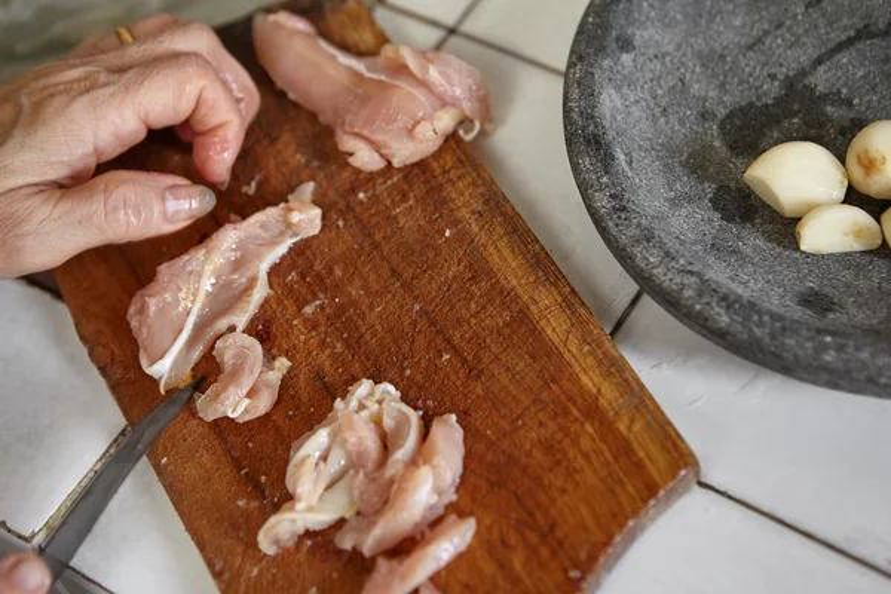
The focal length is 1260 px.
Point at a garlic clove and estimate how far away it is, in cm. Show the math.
Pixel: (798, 178)
Edges: (743, 175), (847, 180)
Apparent span = √((847 − 743)² + (180 − 175)²) = 104 px
Physical span ≈ 3.4 cm
Depth = focal length × physical span / apparent span = 1260 × 3.4 / 104 = 41.2 cm
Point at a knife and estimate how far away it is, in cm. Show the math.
Pixel: (109, 481)
Edges: (46, 563), (199, 377)
Apparent span = √((199 − 46)² + (563 − 377)²) = 241 px
Physical span ≈ 7.6 cm
Depth = focal length × physical span / apparent span = 1260 × 7.6 / 241 = 39.7 cm
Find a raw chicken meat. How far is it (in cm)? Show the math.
Pixel: (373, 92)
Edges: (254, 48), (489, 125)
Apparent span = √((489 − 254)² + (125 − 48)²) = 247 px
Physical span ≈ 9.2 cm
Depth = focal length × physical span / apparent span = 1260 × 9.2 / 247 = 46.9 cm
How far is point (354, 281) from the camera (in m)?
0.431
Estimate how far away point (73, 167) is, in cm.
44.1
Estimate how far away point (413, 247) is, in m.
0.432
